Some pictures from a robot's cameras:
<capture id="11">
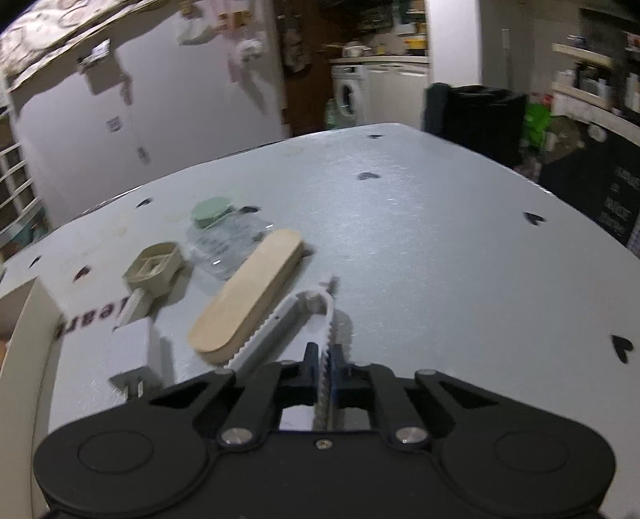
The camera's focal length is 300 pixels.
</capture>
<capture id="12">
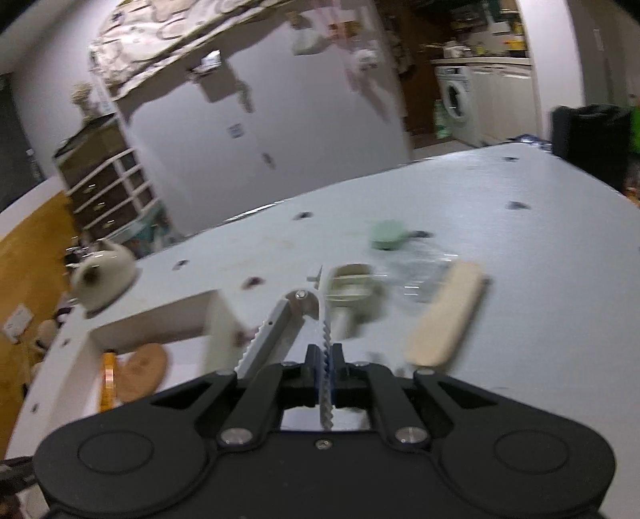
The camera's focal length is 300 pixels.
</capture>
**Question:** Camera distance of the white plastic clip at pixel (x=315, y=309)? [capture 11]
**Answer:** 7.2 in.

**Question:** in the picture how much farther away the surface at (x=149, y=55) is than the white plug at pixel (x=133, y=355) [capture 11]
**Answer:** 21.9 in.

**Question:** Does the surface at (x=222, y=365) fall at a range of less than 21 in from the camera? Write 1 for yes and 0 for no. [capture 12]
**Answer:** 1

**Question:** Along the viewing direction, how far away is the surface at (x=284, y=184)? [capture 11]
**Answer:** 14.5 in.

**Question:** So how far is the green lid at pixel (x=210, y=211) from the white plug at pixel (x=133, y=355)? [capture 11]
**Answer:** 7.8 in.

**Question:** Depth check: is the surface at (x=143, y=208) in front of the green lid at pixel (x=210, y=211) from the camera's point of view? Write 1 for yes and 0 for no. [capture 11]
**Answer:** 0

